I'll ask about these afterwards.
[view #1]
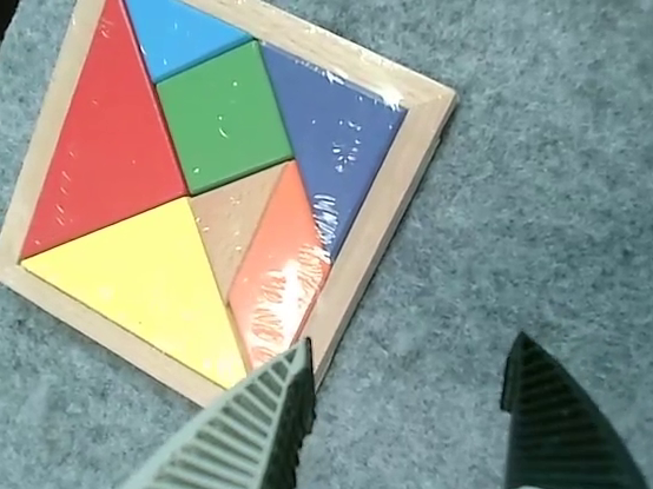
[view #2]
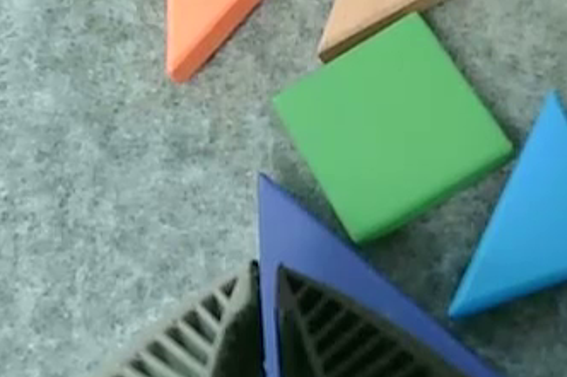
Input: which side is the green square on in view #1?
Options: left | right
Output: left
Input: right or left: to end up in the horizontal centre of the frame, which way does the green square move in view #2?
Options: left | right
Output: left
